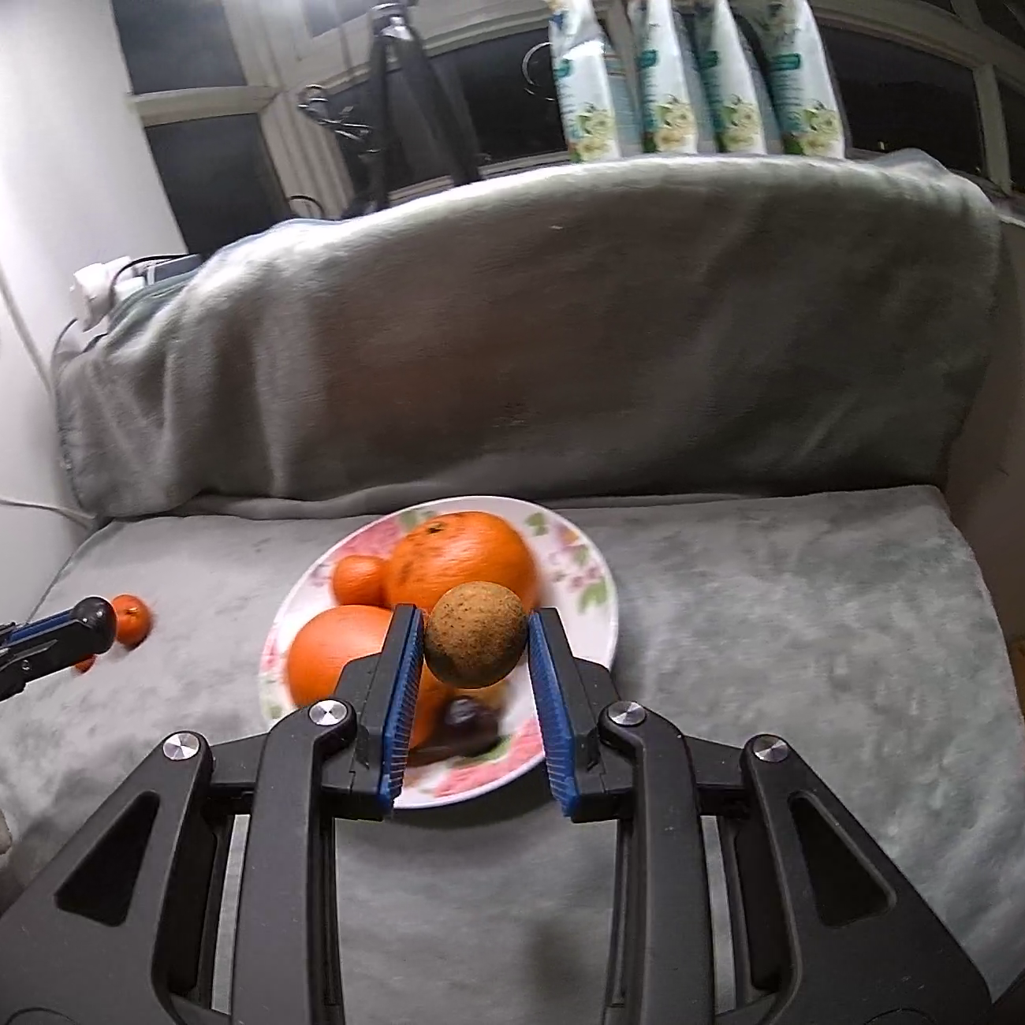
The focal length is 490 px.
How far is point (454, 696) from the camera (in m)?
0.19
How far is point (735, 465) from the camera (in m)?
0.26
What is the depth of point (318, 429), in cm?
32.5
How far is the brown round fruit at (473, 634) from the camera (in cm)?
13.4
